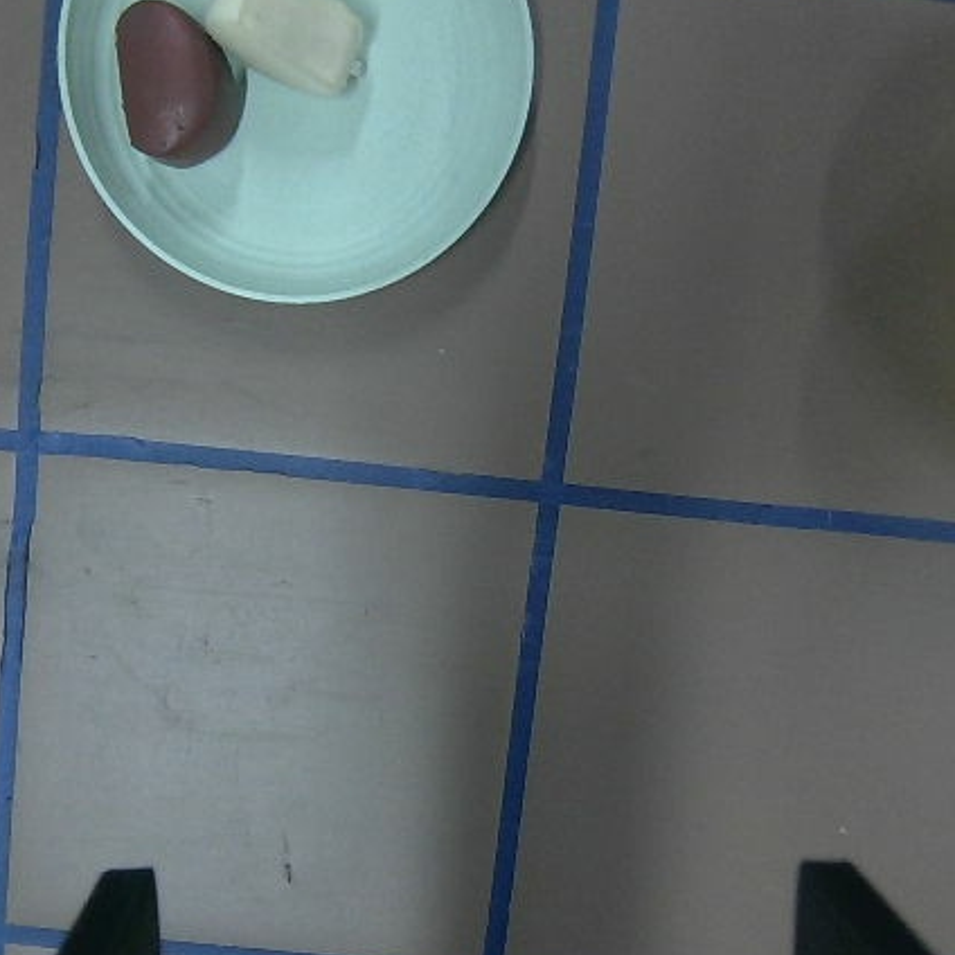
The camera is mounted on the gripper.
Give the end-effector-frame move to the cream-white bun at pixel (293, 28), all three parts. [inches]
2.0in left, 8.9in up, 11.4in forward
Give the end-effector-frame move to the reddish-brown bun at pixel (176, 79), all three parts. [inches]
3.9in left, 8.1in up, 11.2in forward
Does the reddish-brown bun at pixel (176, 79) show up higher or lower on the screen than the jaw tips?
higher
